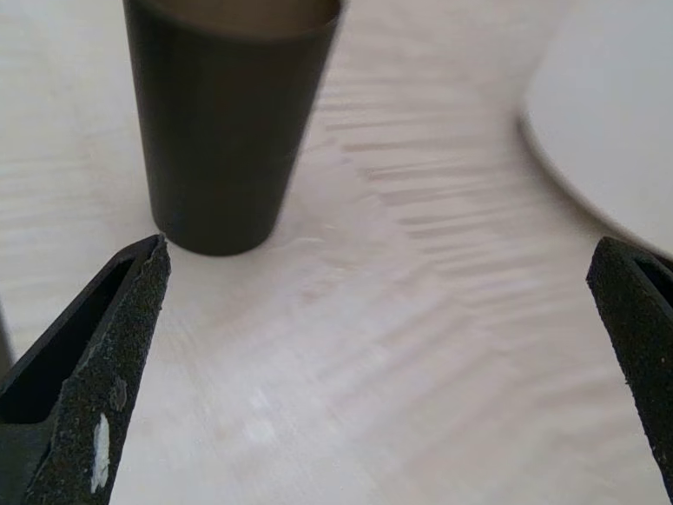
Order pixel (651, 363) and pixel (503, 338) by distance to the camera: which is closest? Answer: pixel (651, 363)
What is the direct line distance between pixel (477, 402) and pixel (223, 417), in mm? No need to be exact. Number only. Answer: 109
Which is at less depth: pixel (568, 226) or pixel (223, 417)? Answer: pixel (223, 417)
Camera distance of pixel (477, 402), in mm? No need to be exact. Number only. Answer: 244
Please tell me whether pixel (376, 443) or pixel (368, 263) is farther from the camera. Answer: pixel (368, 263)
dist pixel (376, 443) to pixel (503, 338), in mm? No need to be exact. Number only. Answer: 89
